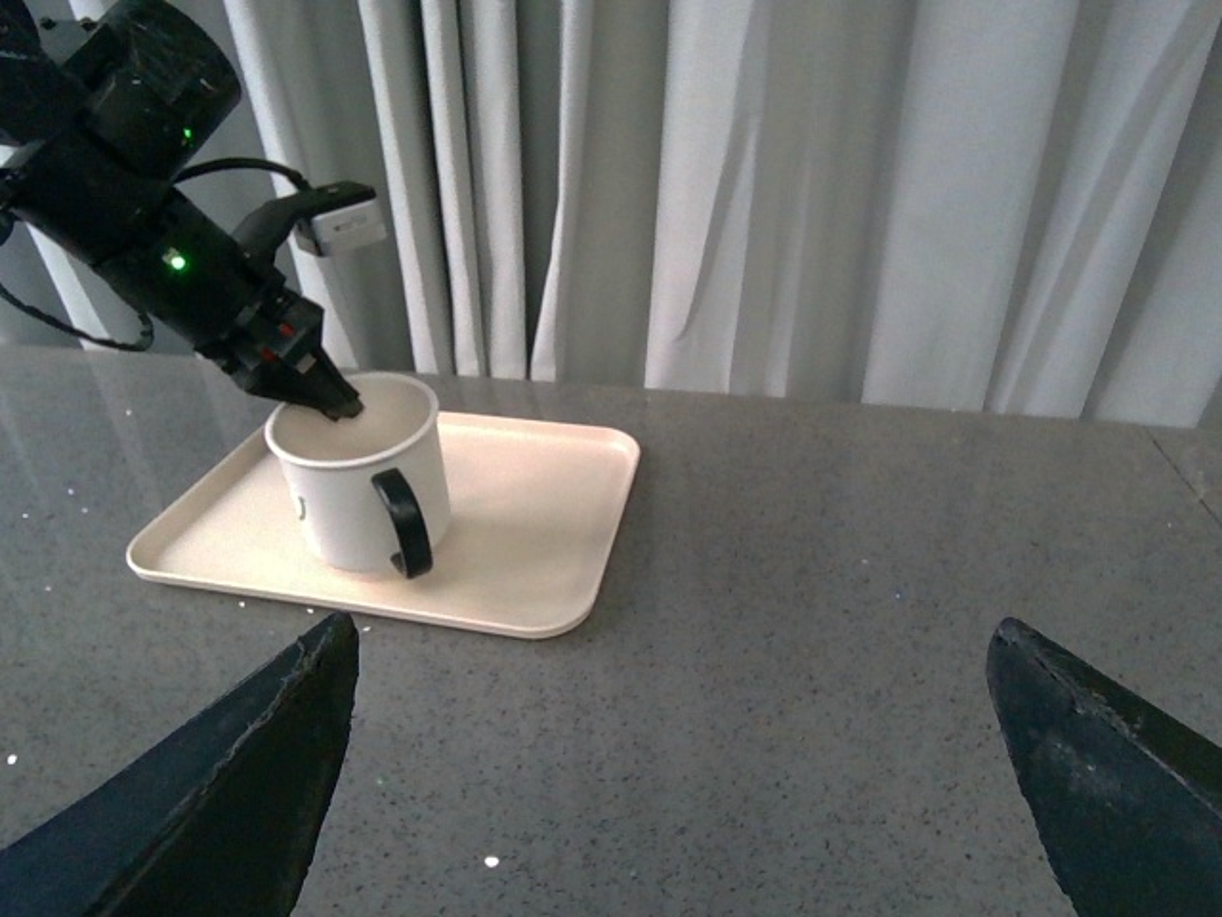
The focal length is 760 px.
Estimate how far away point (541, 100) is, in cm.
57.2
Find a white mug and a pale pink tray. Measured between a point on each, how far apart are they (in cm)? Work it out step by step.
White mug: at (367, 476), depth ≈ 41.4 cm
Pale pink tray: at (541, 488), depth ≈ 55.8 cm
Gap in the image plane ≈ 8.2 cm
Depth gap = 55.8 − 41.4 = 14.4 cm
Distance = √(gap in the image plane² + depth gap²) = √(8.2² + 14.4²) = 16.6 cm
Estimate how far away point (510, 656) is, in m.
0.418
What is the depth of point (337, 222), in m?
0.395
